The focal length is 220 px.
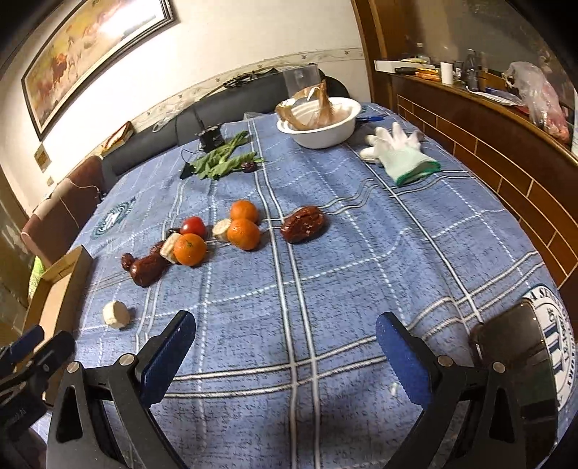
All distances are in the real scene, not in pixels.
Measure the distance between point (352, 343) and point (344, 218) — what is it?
0.437 feet

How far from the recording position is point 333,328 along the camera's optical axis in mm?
152

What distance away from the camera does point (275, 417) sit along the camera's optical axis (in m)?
0.111

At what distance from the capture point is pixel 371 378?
0.115 m

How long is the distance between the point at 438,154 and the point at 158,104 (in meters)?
1.768

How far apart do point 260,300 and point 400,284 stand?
116 mm

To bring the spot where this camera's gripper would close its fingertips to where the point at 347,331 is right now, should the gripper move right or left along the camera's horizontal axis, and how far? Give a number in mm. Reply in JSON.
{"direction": "right", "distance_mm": 43}

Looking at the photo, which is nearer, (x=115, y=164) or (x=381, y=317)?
(x=381, y=317)

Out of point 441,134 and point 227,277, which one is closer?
point 227,277

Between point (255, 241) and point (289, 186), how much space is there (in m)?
0.113

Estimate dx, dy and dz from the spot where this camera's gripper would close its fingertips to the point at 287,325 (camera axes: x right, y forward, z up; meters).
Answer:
(0.001, 0.032, -0.021)

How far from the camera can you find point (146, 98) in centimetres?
113.7

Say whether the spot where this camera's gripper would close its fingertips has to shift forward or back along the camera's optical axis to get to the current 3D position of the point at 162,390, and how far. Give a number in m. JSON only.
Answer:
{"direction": "back", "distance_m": 0.066}

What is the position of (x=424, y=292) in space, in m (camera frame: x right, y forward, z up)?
(0.098, 0.132, -0.031)

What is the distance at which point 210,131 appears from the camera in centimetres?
46.6

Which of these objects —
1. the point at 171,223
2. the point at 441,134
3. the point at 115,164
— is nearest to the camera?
the point at 171,223

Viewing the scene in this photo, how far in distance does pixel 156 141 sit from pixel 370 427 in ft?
5.373

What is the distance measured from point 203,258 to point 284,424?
0.186 m

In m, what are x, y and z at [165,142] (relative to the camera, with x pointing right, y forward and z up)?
(-0.790, 1.183, 0.700)

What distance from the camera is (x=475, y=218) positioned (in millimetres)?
166

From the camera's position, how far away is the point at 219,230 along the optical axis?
239mm

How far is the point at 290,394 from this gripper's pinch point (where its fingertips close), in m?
0.058

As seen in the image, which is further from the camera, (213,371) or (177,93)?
(177,93)

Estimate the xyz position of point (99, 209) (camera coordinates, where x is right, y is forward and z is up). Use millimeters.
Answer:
(-574, 501, 123)

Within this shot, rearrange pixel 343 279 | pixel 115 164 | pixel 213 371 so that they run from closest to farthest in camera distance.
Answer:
1. pixel 213 371
2. pixel 343 279
3. pixel 115 164

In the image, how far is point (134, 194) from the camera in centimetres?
47.5

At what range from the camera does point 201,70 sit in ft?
3.528
